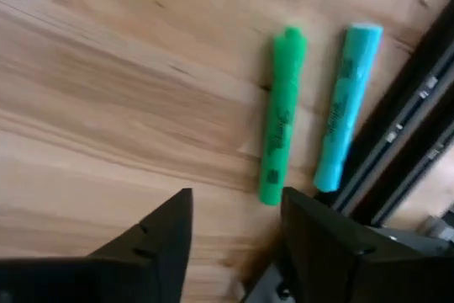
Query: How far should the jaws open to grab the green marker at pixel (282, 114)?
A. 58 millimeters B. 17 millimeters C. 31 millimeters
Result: B
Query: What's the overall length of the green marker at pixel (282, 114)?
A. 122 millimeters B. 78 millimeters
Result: A
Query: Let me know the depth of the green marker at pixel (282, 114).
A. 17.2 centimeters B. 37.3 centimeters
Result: A
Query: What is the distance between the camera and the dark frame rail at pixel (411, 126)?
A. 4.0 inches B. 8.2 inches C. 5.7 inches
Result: B
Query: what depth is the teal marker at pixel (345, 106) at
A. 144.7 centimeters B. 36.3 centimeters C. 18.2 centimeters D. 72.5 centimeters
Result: C
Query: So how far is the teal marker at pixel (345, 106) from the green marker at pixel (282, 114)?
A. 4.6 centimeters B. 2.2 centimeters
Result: A
